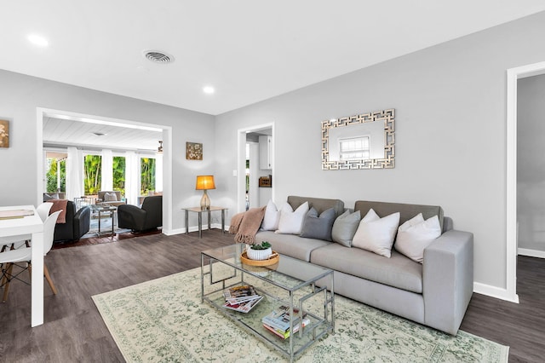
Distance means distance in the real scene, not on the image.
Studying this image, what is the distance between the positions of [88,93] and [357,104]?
4.12 meters

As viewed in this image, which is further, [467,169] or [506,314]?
[467,169]

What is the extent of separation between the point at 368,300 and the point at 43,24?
3879 mm

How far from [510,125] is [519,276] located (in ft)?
5.92

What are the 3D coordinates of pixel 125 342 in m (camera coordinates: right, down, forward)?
(-1.03, 1.13, 1.84)

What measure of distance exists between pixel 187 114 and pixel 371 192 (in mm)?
3987

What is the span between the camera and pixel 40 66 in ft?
10.9

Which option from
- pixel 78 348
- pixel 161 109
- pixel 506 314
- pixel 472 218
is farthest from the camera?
pixel 161 109

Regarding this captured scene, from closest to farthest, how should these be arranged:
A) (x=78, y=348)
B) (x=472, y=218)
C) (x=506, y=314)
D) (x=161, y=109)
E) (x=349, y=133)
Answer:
(x=78, y=348)
(x=506, y=314)
(x=472, y=218)
(x=349, y=133)
(x=161, y=109)

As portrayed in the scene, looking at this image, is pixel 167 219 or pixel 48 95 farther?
pixel 167 219

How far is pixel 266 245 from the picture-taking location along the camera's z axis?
87.5 inches

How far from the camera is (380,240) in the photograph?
2482 millimetres

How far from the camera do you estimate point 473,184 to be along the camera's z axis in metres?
2.57

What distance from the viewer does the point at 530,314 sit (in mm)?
2170

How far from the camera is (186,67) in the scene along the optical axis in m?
3.38

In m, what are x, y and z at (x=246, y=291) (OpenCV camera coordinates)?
(-0.22, 0.95, 2.26)

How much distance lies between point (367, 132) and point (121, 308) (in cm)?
322

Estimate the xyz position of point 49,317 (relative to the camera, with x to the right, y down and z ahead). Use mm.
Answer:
(-1832, 1118, 2156)

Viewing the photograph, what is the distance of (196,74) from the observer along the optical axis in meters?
3.60

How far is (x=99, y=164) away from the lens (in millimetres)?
9641

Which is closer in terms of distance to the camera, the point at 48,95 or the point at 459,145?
the point at 459,145

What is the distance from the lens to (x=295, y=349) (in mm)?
1683

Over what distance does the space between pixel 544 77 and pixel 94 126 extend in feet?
28.1
